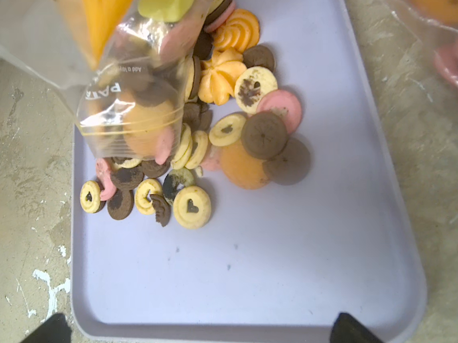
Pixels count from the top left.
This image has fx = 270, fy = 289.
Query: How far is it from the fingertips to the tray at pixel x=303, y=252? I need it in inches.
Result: approximately 3.9 inches
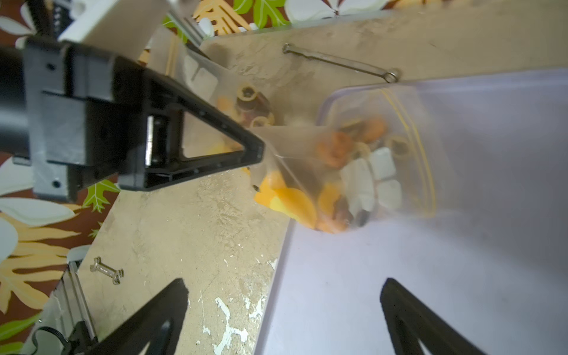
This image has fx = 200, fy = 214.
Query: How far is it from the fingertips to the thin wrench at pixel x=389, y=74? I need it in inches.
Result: approximately 11.2 inches
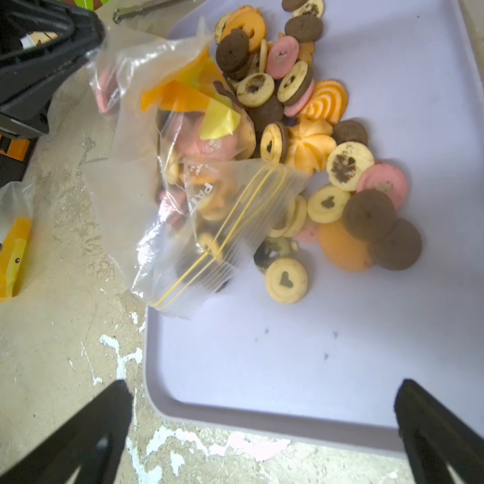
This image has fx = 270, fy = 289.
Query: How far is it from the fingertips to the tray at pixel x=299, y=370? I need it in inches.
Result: approximately 3.9 inches
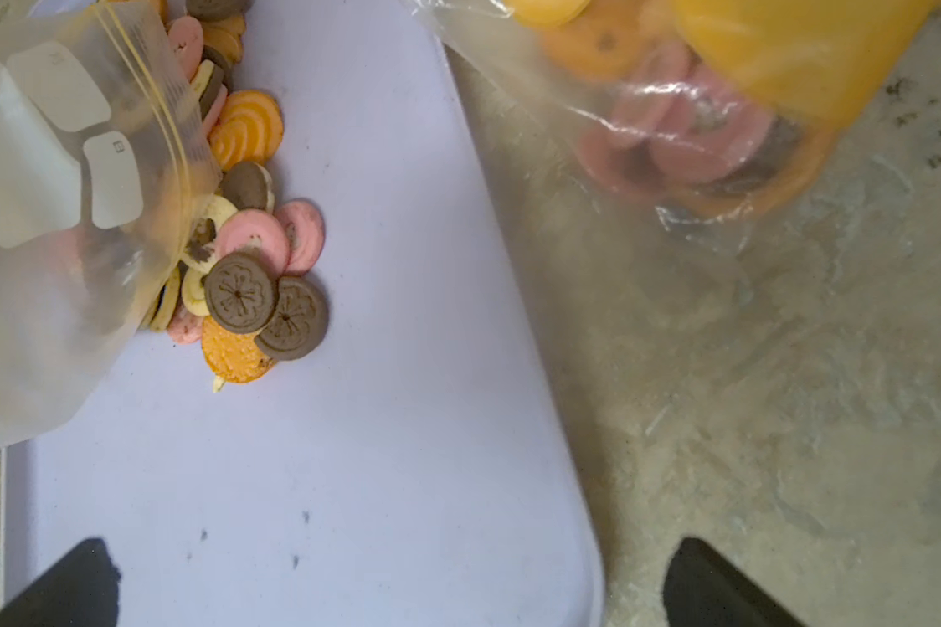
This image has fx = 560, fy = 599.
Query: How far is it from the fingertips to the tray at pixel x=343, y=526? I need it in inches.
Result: approximately 4.4 inches
